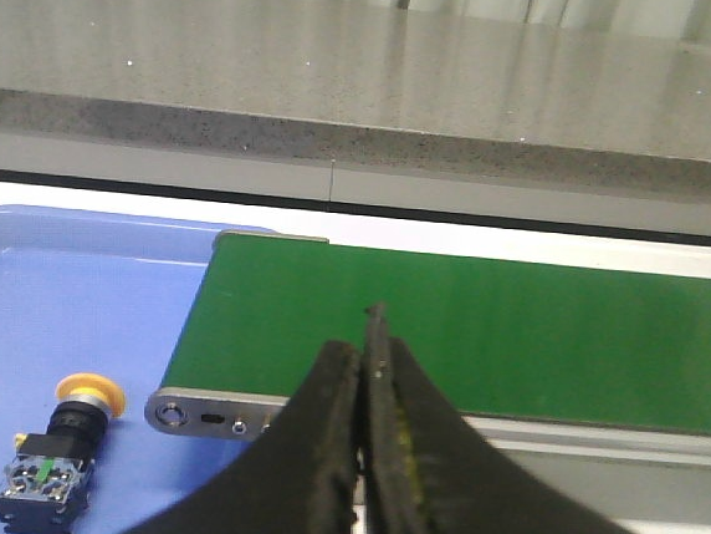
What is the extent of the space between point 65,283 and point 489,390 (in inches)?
13.02

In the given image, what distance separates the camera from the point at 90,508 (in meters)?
0.325

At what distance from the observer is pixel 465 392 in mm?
325

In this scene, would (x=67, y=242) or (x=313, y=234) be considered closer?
(x=67, y=242)

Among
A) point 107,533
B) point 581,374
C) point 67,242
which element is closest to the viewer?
point 107,533

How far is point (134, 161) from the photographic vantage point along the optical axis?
1.944 ft

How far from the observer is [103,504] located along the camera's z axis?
328mm

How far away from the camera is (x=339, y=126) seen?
22.13 inches

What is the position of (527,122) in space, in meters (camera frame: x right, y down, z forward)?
(0.179, -0.150, 0.626)

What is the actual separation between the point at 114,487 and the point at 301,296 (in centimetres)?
14.4

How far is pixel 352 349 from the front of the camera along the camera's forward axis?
11.2 cm

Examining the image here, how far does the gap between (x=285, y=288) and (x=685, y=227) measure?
1.469 ft

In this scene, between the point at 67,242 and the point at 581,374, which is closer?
the point at 581,374

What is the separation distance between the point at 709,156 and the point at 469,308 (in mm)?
363

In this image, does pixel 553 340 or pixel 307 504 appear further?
pixel 553 340

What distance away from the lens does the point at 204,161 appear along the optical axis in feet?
1.941

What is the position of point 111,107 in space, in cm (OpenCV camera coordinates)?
(-22.2, -14.5, 55.4)

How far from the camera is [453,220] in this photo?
62.3 cm

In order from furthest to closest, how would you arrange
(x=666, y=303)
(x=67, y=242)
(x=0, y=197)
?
(x=0, y=197) > (x=67, y=242) > (x=666, y=303)

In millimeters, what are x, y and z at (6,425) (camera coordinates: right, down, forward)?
(-202, 91, 363)

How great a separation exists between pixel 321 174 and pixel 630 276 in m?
0.298

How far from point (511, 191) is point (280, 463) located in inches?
21.91

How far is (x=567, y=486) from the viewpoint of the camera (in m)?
0.344
